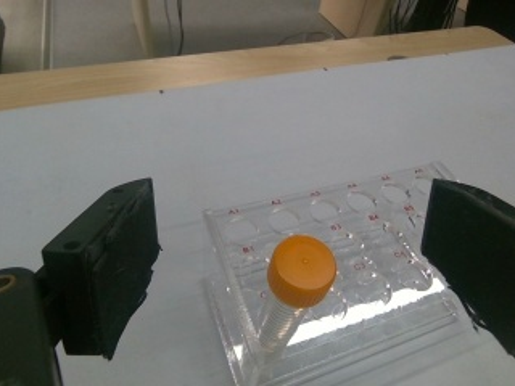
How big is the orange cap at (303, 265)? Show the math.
Physical span ≈ 2.2 cm
Edge pixels: (290, 306), (312, 239)
Span in pixels = √((312 − 290)² + (306 − 239)²) = 71 px
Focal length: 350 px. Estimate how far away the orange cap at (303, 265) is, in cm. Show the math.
Distance from the camera = focal length × physical span ÷ span in pixels = 350 × 2.2 ÷ 71 = 10.8 cm
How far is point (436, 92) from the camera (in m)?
0.419
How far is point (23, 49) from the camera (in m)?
1.640
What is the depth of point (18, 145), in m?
0.296
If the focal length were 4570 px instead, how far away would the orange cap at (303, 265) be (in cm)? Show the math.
Distance from the camera = focal length × physical span ÷ span in pixels = 4570 × 2.2 ÷ 71 = 141.6 cm
